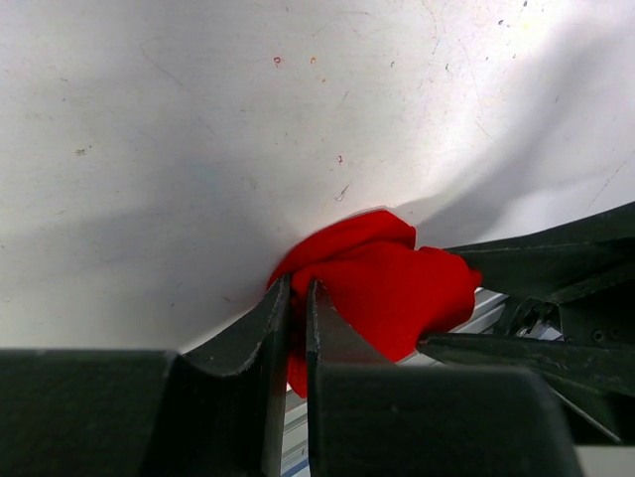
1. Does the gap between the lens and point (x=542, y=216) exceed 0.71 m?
No
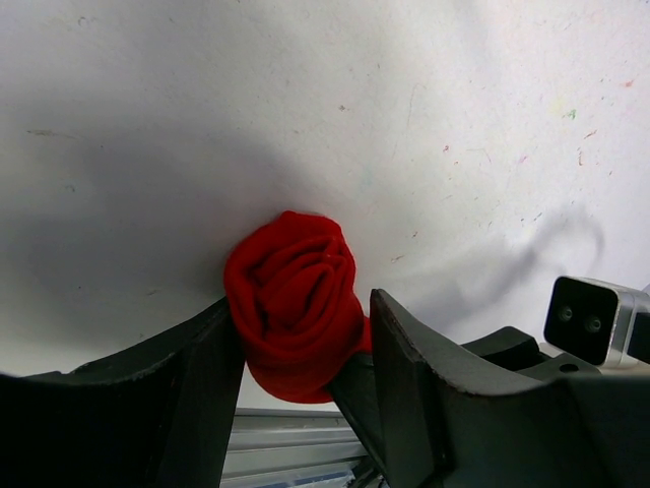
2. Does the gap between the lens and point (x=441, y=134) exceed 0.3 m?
No
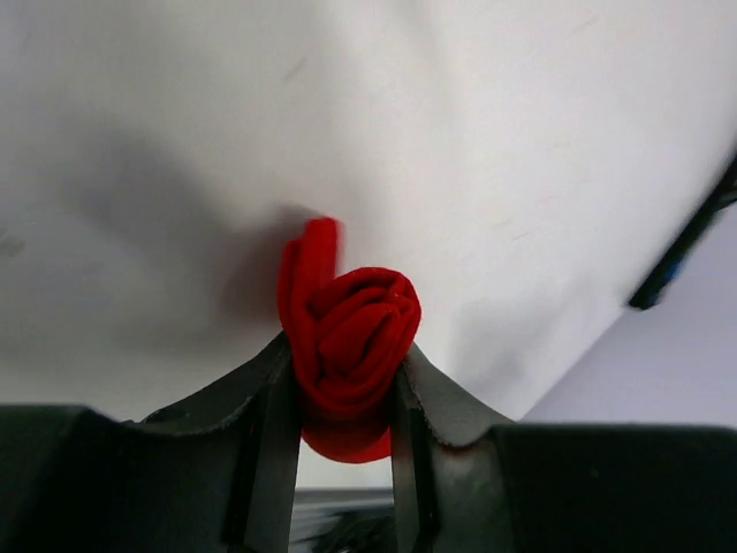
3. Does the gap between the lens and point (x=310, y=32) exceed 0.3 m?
No
